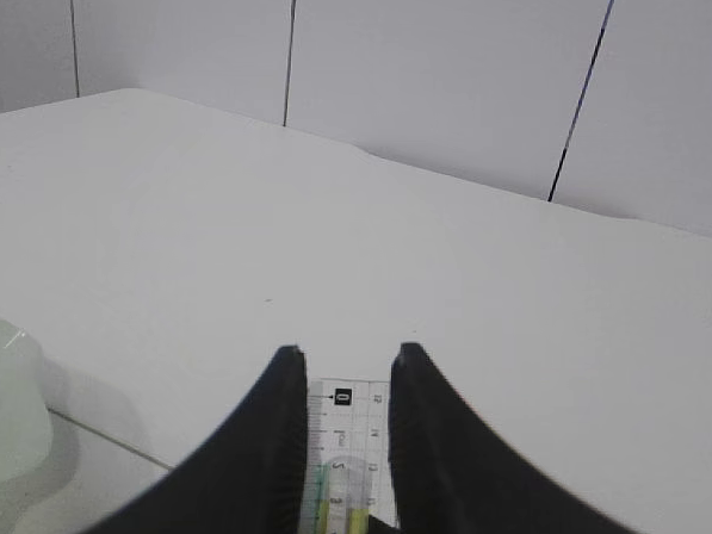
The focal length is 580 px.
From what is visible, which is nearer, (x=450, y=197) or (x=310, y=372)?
(x=310, y=372)

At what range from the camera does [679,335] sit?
0.513 metres

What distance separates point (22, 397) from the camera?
0.919 ft

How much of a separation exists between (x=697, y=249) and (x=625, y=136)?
0.514 ft

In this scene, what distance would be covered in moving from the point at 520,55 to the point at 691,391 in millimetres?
452

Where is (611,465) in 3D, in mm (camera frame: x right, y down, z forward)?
(155, 120, 367)

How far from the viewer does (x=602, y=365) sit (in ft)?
1.503

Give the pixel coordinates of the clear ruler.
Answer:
(347, 422)

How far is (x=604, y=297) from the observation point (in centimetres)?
55.5

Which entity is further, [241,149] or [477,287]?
[241,149]

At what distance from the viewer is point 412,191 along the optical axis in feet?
2.392

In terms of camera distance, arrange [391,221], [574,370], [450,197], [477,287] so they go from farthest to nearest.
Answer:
[450,197], [391,221], [477,287], [574,370]

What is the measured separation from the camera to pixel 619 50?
677 millimetres

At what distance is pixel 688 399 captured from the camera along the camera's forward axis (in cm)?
43.5

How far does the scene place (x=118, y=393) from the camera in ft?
1.182

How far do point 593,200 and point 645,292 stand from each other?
8.78 inches

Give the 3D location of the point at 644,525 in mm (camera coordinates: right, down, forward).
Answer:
(158, 141, 331)

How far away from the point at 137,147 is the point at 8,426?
20.50 inches
